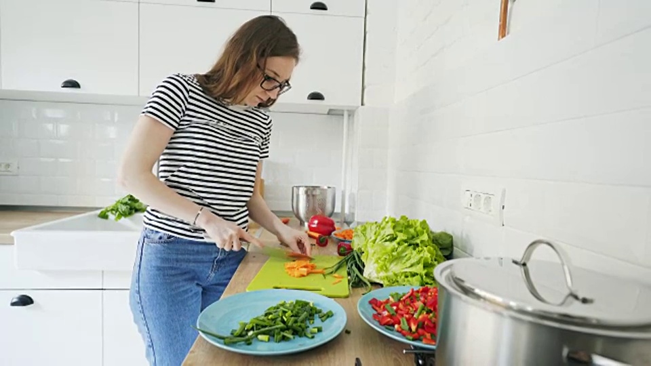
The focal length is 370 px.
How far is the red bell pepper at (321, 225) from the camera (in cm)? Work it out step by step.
Edges: (307, 225), (335, 225)
Physical size ≈ 11.6 cm
Size in pixels = 335 - 307 = 28 px
Depth = focal length * physical size / size in pixels = 370 * 11.6 / 28 = 153.3 cm
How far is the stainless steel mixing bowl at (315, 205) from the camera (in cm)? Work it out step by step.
Edges: (291, 205), (335, 205)
Physical size ≈ 21.2 cm
Size in pixels = 335 - 291 = 44 px
Depth = focal length * physical size / size in pixels = 370 * 21.2 / 44 = 178.3 cm
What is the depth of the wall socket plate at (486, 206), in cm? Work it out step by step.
Edges: (462, 204), (505, 204)
Physical size ≈ 10.7 cm
Size in pixels = 505 - 462 = 43 px
Depth = focal length * physical size / size in pixels = 370 * 10.7 / 43 = 92.1 cm
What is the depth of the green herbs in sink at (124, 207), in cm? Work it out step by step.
Edges: (97, 216), (140, 202)
Physical size ≈ 22.2 cm
Size in pixels = sqrt((140 - 97)^2 + (216 - 202)^2) = 45 px
Depth = focal length * physical size / size in pixels = 370 * 22.2 / 45 = 182.5 cm
